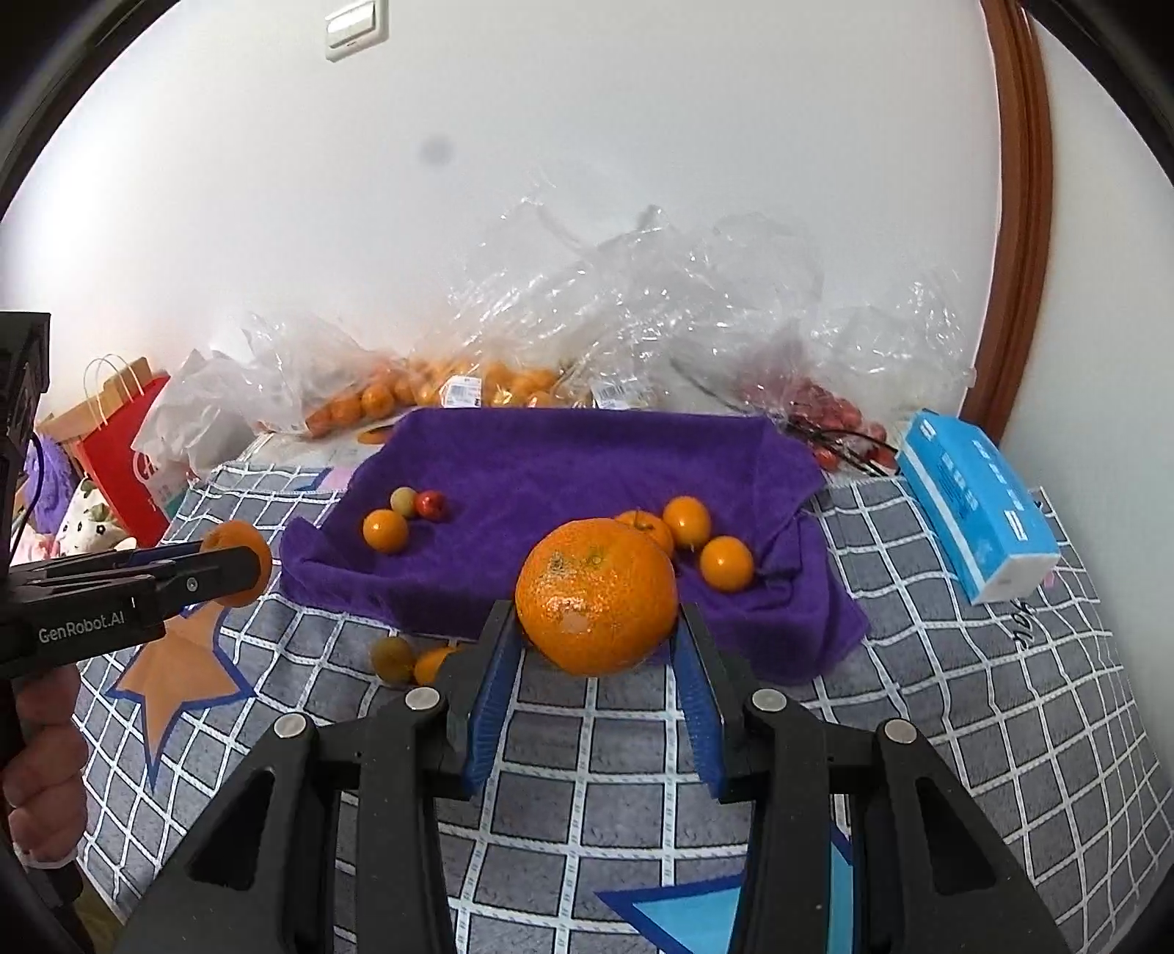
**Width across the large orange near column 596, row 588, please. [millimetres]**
38 mm

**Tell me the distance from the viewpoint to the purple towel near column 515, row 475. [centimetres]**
37.1 cm

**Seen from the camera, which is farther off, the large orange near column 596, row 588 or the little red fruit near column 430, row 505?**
the little red fruit

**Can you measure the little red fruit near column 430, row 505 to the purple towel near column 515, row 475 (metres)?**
0.080 m

